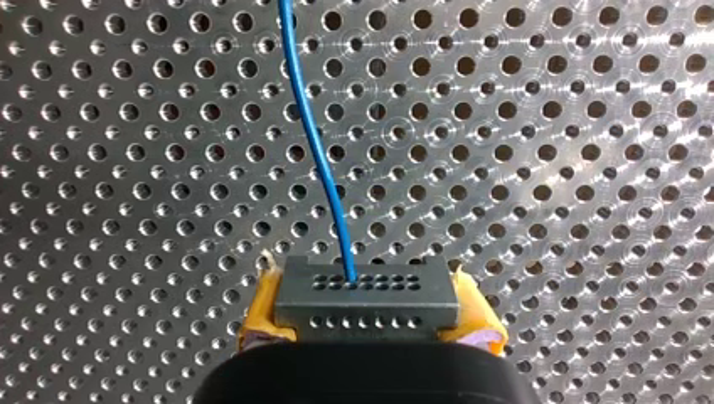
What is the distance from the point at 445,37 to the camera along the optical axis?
0.753ft

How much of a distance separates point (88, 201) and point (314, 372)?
23.2 centimetres

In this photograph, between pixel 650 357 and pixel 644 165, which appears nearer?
pixel 644 165

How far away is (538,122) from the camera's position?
0.237m

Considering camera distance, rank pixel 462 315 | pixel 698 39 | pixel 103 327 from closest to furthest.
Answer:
pixel 462 315 < pixel 698 39 < pixel 103 327

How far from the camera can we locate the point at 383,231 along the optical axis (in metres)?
0.263

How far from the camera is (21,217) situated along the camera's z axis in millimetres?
271

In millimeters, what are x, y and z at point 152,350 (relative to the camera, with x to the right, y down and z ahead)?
(-119, 78, 294)

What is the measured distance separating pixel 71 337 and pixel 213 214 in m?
0.119

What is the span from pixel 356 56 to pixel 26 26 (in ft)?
0.509

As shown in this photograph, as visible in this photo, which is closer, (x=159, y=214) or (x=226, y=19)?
(x=226, y=19)

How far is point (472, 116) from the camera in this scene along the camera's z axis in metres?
0.239

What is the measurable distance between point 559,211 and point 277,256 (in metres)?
0.147

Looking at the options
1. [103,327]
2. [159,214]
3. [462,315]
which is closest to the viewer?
[462,315]

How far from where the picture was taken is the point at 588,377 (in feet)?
0.926

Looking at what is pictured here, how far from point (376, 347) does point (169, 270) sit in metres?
0.220

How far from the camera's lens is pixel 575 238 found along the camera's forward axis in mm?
256

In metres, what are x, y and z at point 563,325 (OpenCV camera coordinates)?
(0.109, 0.059, 0.272)

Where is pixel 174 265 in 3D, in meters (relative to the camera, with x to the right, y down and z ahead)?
(-0.100, 0.026, 0.274)

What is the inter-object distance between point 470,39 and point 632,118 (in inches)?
3.28

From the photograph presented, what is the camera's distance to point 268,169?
0.253 meters

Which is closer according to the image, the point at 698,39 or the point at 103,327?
the point at 698,39

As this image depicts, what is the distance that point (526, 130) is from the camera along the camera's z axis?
0.241 meters
